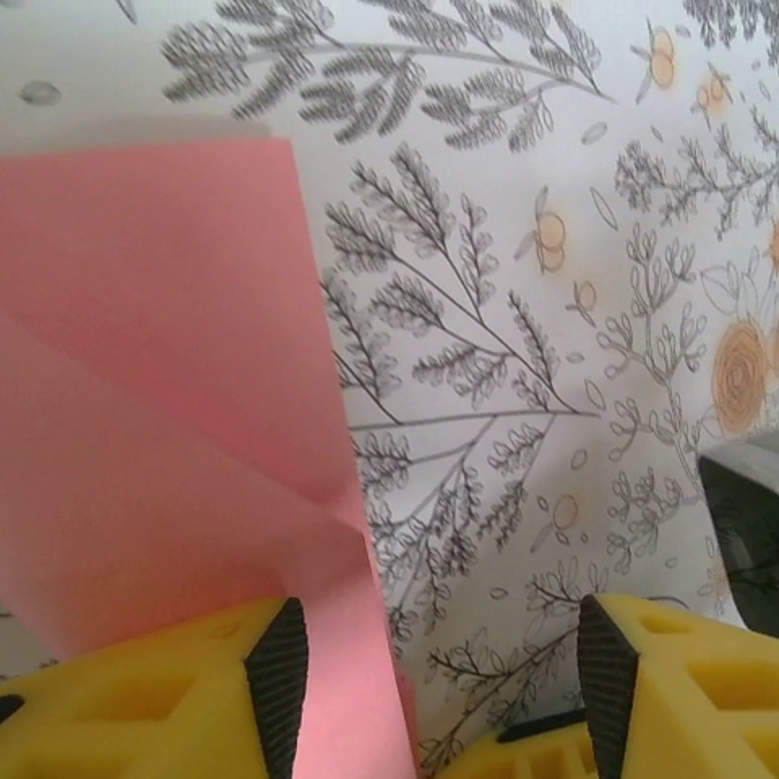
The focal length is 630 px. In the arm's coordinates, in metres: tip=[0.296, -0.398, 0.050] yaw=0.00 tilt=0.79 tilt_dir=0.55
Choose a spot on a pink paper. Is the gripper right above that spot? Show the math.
Pink paper: at (127, 445)
Spot straight below the gripper: (388, 595)
Gap right in the image ≈ -0.039 m
Gap up in the image ≈ 0.030 m
Image right, in the arm's axes = (cos(yaw), sin(yaw)) = (cos(0.00), sin(0.00)) = (1.000, 0.000)
Image up, in the arm's axes = (-sin(yaw), cos(yaw)) = (0.000, 1.000)
Move = gap right × image right + gap up × image up = -0.039 × (1.000, 0.000) + 0.030 × (0.000, 1.000) = (-0.039, 0.030) m
Goal = tip + move = (0.296, -0.398) + (-0.039, 0.030) = (0.257, -0.368) m
Distance to move = √((-0.039)² + 0.030²) = 0.049 m
Lined up (within 0.02 m)? 0.049 ≥ 0.02, so no
